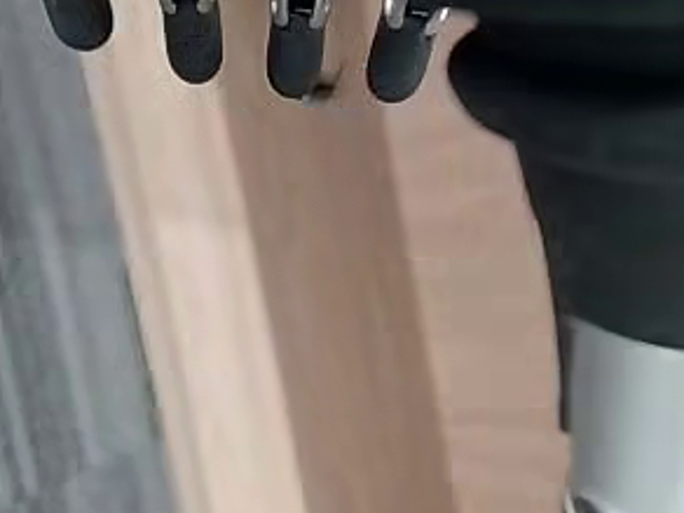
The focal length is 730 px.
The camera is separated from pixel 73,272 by 65.7 cm.
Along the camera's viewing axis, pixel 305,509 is 73.4 cm out.
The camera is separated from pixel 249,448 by 70.0 cm.
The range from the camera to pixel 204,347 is 67.9 cm.
